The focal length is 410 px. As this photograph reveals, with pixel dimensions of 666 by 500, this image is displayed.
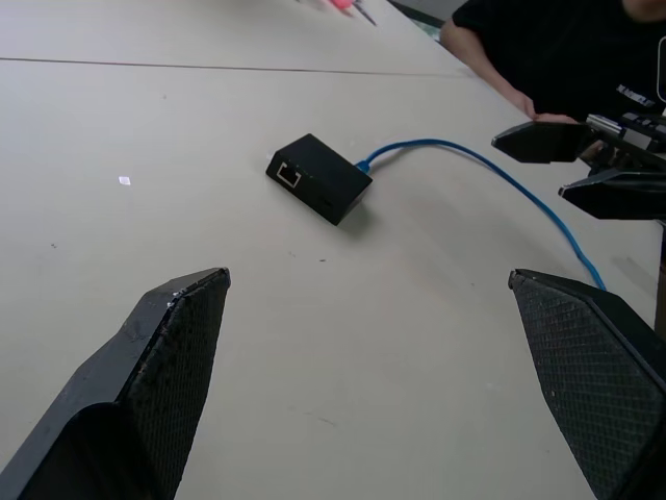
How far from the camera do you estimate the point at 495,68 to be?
870 mm

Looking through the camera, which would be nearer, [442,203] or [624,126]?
[624,126]

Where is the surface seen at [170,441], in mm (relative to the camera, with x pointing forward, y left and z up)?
(68, 27, -31)

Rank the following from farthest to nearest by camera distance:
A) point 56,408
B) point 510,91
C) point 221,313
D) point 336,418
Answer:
point 510,91
point 336,418
point 221,313
point 56,408

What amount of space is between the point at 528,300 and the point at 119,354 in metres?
0.085

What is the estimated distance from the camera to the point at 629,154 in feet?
0.805

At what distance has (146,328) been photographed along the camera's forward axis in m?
0.068

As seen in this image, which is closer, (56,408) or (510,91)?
(56,408)

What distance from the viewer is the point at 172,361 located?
6.9 cm

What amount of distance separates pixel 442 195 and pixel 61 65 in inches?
10.87

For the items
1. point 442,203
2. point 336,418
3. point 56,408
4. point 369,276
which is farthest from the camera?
point 442,203

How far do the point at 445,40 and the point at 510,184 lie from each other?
1.958ft

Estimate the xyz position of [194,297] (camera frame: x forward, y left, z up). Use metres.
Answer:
(0.078, 0.026, -0.009)

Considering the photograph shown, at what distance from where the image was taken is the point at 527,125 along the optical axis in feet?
0.870

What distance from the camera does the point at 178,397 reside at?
7.1 cm

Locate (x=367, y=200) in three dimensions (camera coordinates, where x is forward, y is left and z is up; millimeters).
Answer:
(286, -24, 36)

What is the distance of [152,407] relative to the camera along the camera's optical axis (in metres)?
0.063

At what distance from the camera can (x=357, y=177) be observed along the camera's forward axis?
0.888 feet

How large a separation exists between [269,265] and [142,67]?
17.0 centimetres

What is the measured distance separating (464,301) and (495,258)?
2.81 inches

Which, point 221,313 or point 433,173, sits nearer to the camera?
point 221,313

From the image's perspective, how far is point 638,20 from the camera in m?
0.797

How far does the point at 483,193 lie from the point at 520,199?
5.7cm
